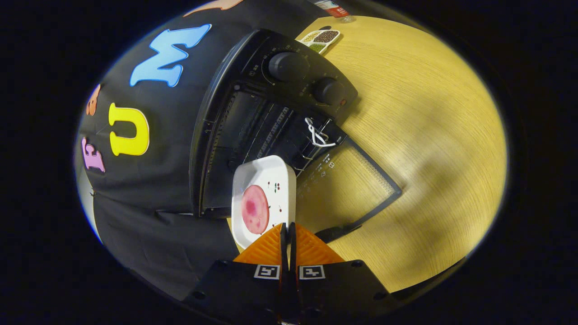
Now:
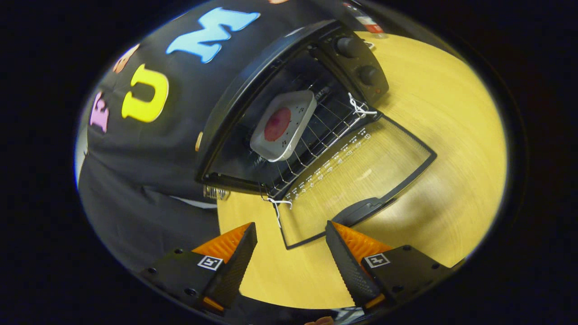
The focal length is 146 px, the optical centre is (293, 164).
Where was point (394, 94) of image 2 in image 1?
[366, 97]
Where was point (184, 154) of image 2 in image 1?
[183, 175]
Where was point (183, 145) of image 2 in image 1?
[179, 168]
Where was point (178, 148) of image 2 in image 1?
[176, 172]
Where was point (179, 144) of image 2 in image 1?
[175, 168]
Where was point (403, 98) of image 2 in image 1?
[375, 102]
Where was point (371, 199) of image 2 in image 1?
[344, 223]
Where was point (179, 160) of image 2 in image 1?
[181, 181]
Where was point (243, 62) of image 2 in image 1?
[208, 77]
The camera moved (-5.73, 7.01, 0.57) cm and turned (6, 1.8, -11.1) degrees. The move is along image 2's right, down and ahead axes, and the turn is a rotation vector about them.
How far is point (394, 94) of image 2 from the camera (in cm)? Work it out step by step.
Match in image 1: (366, 97)
Lens distortion: too large to triangulate
Depth by eye ~ 18.8 cm
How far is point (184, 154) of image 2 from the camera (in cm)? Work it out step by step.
Match in image 1: (183, 175)
Lens distortion: too large to triangulate
Depth by eye ~ 57.0 cm
